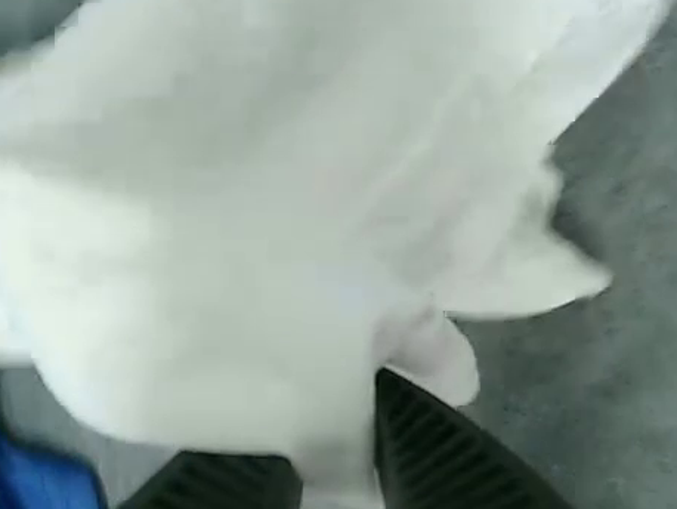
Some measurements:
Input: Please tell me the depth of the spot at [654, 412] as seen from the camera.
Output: 23.2 cm
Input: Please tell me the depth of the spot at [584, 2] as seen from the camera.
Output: 18.3 cm
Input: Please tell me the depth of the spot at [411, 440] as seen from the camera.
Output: 10.3 cm
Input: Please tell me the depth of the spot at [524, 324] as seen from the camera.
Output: 23.0 cm
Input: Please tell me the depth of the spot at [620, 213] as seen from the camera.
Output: 21.8 cm
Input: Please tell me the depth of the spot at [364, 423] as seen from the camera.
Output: 11.8 cm
